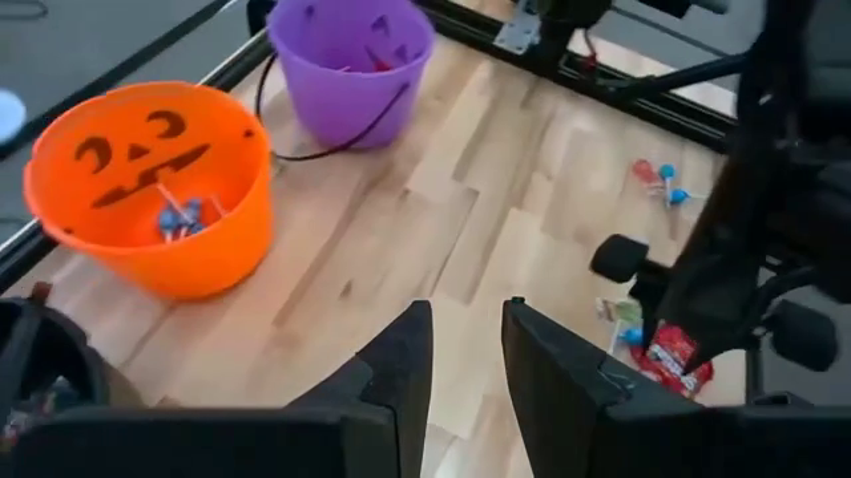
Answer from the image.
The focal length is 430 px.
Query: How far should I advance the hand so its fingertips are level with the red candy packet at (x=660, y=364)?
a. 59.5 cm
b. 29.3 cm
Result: b. 29.3 cm
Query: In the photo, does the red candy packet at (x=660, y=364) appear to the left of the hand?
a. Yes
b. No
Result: b. No
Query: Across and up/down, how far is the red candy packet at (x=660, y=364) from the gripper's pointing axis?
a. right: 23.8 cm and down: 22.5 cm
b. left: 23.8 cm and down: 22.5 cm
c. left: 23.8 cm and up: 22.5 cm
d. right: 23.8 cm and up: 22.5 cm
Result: a. right: 23.8 cm and down: 22.5 cm
